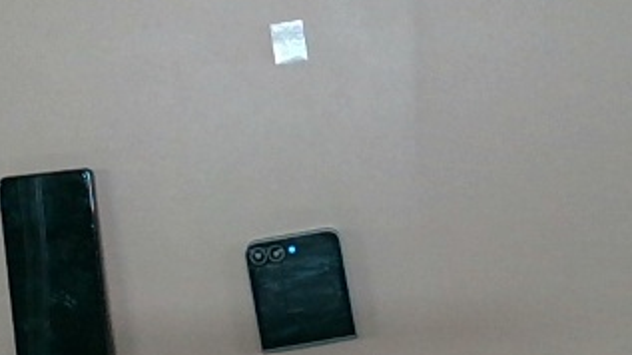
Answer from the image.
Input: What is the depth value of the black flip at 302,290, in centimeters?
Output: Around 57.8 centimeters
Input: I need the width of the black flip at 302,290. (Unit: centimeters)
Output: Around 7.0 centimeters
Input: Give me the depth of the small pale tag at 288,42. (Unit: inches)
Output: Around 22.3 inches
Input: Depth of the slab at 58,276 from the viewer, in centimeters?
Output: Around 58.3 centimeters
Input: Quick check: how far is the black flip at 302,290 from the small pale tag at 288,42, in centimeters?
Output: Around 18.3 centimeters
